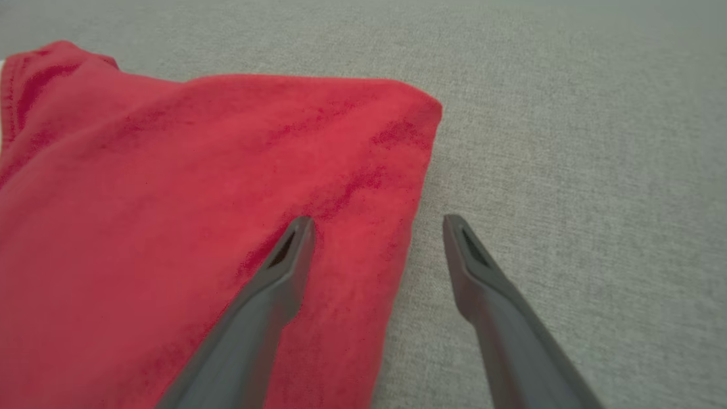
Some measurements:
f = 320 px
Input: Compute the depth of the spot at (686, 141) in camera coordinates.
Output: 16.4 centimeters
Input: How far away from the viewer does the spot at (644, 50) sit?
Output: 21.9 centimeters
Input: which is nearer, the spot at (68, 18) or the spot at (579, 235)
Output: the spot at (579, 235)
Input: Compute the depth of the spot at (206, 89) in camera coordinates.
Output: 12.1 centimeters
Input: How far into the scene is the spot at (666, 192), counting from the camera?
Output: 14.6 centimeters
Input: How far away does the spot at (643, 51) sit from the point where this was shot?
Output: 21.9 centimeters
